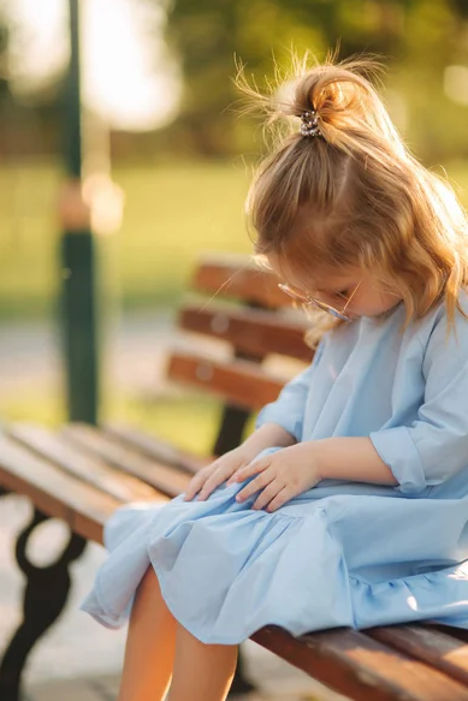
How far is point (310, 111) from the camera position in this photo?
3367 mm

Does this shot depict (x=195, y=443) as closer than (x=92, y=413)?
No

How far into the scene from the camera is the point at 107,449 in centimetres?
538

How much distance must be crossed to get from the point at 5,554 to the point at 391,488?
318cm

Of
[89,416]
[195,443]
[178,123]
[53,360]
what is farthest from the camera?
[178,123]

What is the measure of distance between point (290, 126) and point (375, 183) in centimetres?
38

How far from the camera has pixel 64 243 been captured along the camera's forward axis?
7370mm

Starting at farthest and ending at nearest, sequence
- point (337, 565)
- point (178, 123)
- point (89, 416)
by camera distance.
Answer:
point (178, 123)
point (89, 416)
point (337, 565)

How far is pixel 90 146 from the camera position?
7.31m

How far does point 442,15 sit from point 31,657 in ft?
18.6

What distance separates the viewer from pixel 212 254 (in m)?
6.17

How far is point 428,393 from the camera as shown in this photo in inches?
127

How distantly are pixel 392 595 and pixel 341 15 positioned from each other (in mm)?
6420

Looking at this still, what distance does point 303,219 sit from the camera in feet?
10.4

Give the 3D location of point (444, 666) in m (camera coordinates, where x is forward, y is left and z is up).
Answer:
(2.72, -0.29, -0.44)

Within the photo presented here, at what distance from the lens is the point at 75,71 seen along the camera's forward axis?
712cm

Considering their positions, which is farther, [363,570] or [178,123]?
[178,123]

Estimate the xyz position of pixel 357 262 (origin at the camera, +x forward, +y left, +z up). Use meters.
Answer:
(3.17, -0.20, 0.14)

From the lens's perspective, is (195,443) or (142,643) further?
(195,443)

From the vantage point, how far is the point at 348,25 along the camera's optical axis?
364 inches

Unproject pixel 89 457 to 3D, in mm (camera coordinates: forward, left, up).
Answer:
(5208, 387, -287)

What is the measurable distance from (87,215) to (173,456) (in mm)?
2236

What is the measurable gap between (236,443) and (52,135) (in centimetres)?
1674
